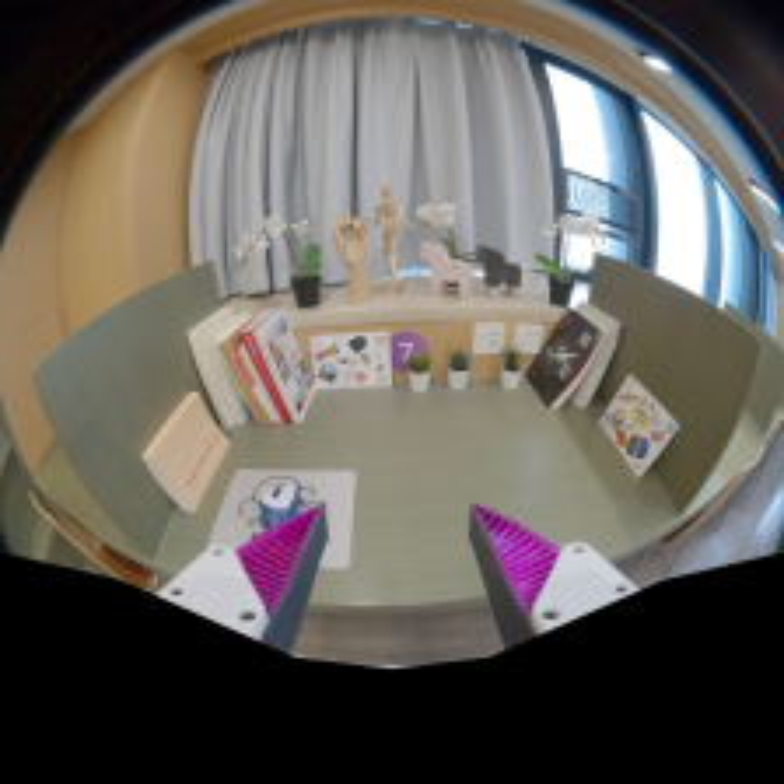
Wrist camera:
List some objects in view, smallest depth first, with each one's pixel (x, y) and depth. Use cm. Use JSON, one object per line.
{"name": "beige box", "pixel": [187, 449], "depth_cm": 49.9}
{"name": "wooden hand model", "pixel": [348, 232], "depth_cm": 69.3}
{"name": "black book", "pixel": [558, 369], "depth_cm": 71.0}
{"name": "white potted orchid", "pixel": [561, 285], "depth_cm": 73.5}
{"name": "small potted plant", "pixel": [561, 288], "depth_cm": 74.0}
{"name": "small potted plant", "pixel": [306, 281], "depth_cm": 74.7}
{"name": "white potted orchid", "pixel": [306, 271], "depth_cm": 76.4}
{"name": "white potted orchid", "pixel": [442, 215], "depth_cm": 76.5}
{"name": "pink horse figurine", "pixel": [442, 267], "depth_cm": 77.0}
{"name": "black horse figurine", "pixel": [498, 271], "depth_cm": 77.1}
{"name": "wooden mannequin figure", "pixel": [390, 215], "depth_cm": 77.2}
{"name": "small potted plant", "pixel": [460, 362], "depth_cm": 77.7}
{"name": "small potted plant", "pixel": [418, 365], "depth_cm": 77.9}
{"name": "small potted plant", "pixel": [509, 369], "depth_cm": 78.0}

